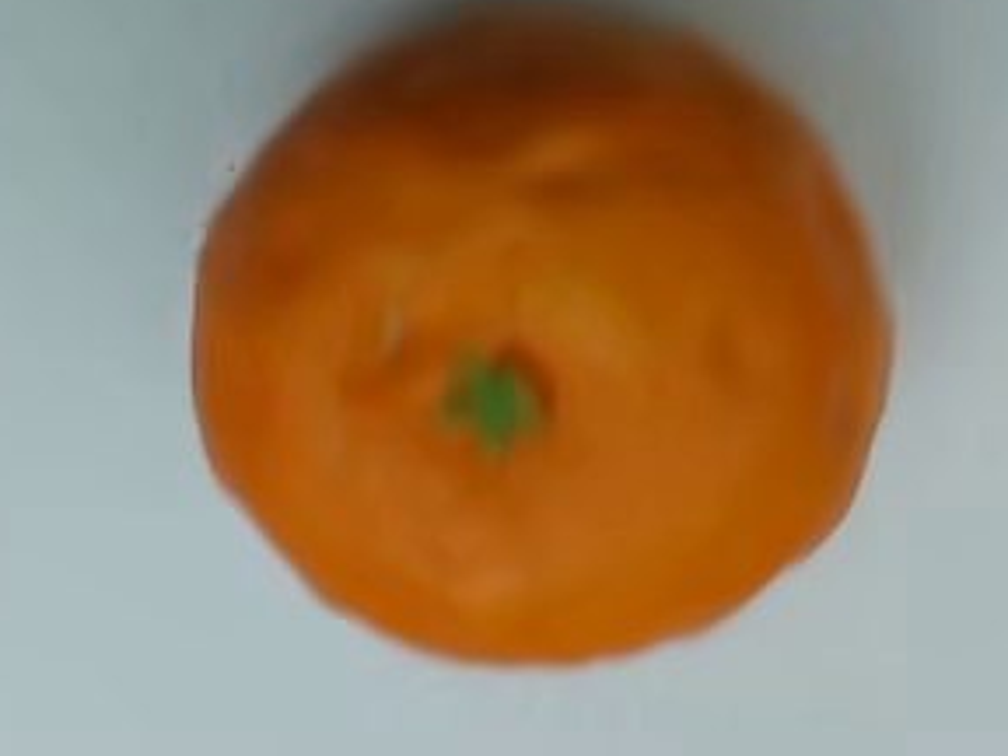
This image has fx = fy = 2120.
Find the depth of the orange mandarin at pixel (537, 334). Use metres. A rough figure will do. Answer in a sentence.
From the viewpoint of this photo, the orange mandarin at pixel (537, 334) is 0.20 m away.
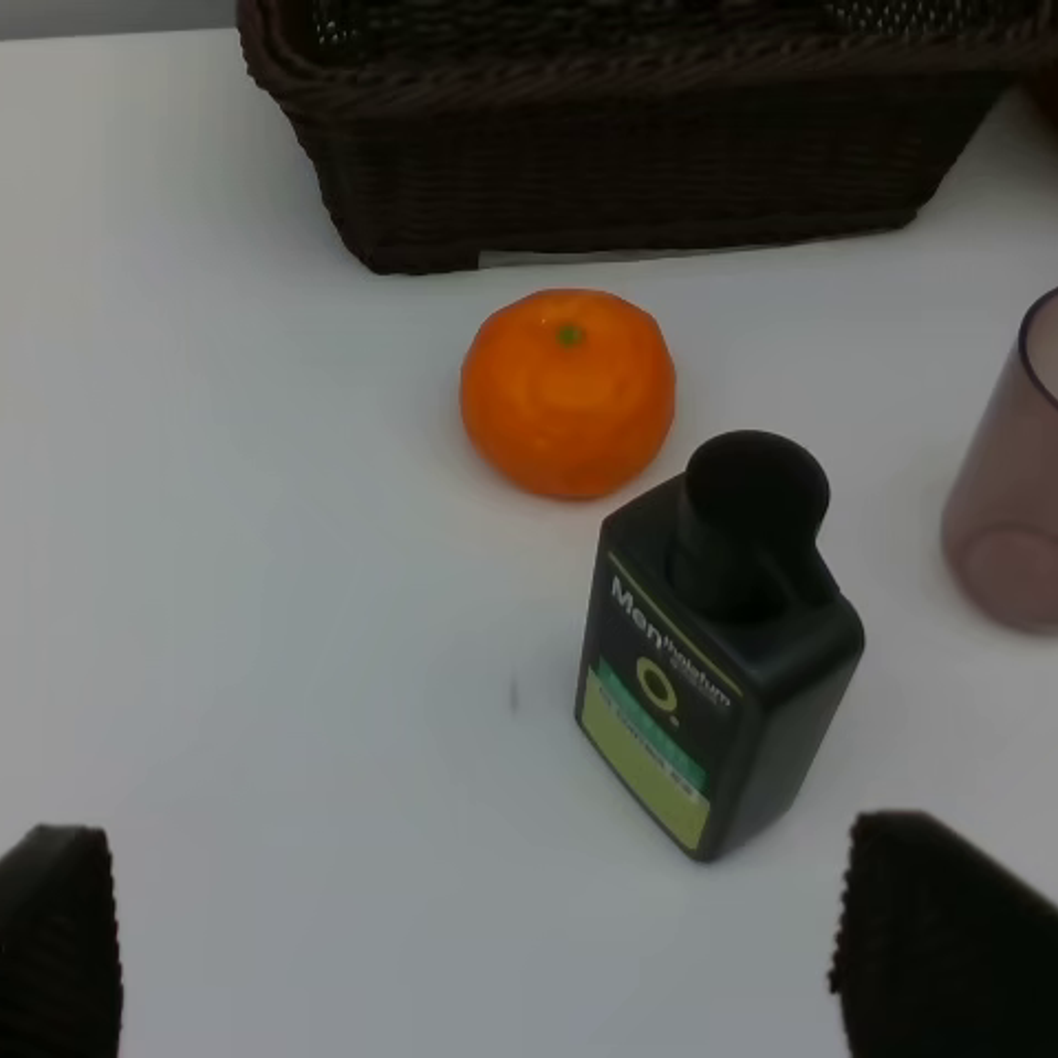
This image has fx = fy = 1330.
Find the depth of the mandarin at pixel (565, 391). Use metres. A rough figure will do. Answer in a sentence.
From the viewpoint of this photo, the mandarin at pixel (565, 391) is 0.44 m away.
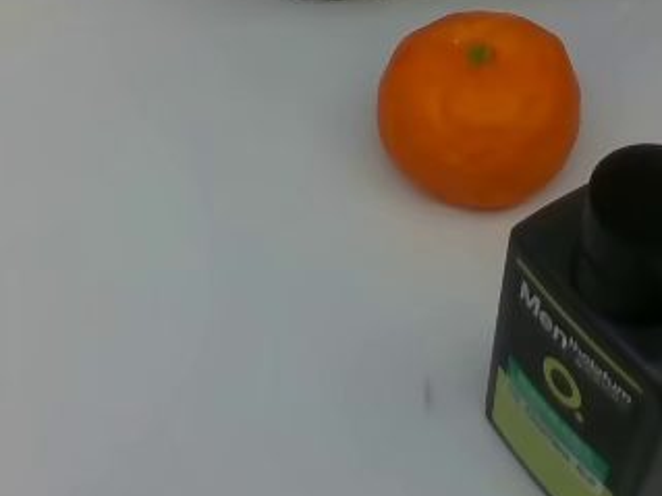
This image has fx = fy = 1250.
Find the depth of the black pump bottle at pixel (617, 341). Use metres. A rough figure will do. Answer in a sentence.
From the viewpoint of this photo, the black pump bottle at pixel (617, 341) is 0.32 m away.
